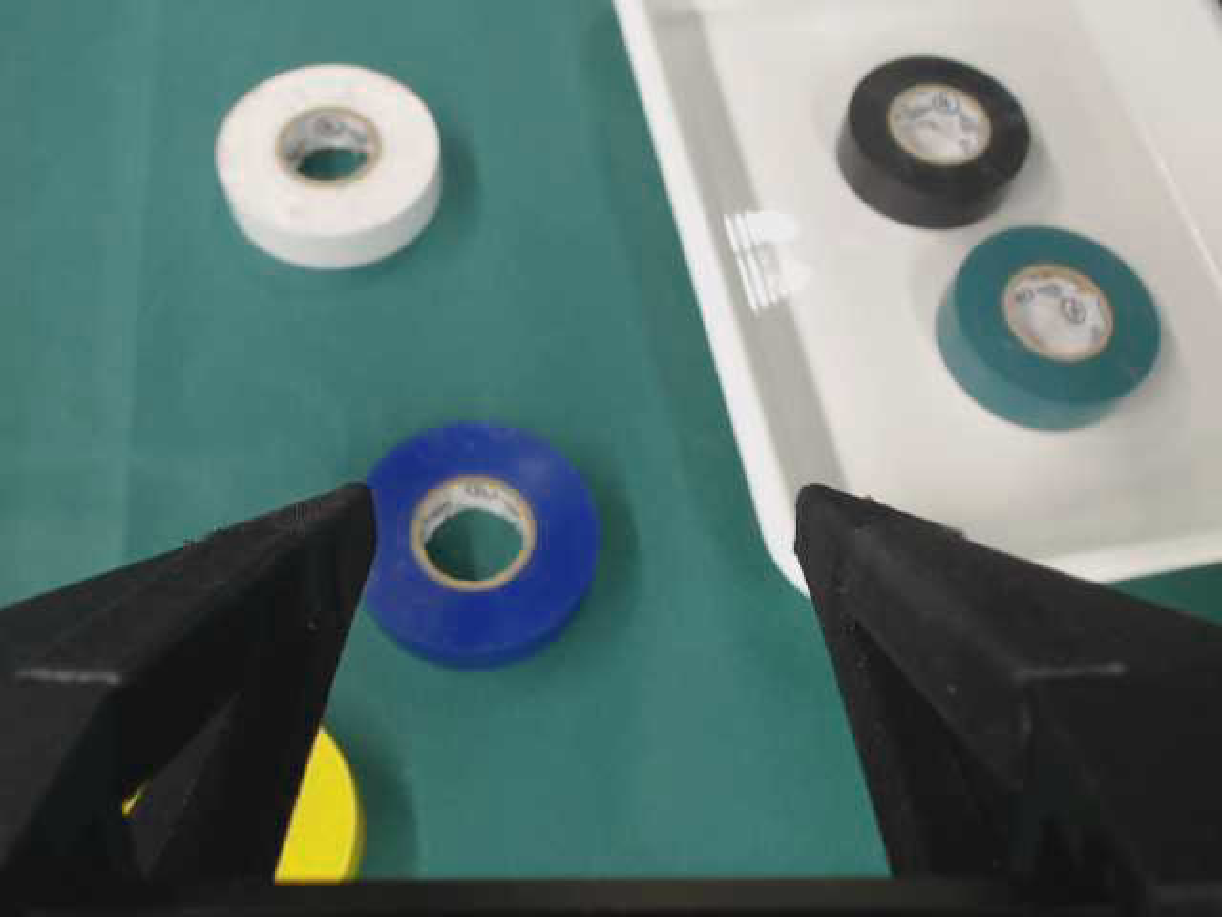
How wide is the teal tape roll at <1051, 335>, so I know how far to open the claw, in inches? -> roughly 2.7 inches
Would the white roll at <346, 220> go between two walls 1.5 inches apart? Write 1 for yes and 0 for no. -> 0
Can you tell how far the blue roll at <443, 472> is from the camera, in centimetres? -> I'd estimate 37.9 centimetres.
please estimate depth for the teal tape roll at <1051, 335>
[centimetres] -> I'd say 41.9 centimetres.
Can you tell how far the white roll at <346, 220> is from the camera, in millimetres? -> The depth is 417 millimetres.
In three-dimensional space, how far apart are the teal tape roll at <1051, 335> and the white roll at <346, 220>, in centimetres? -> 24.1 centimetres or so.
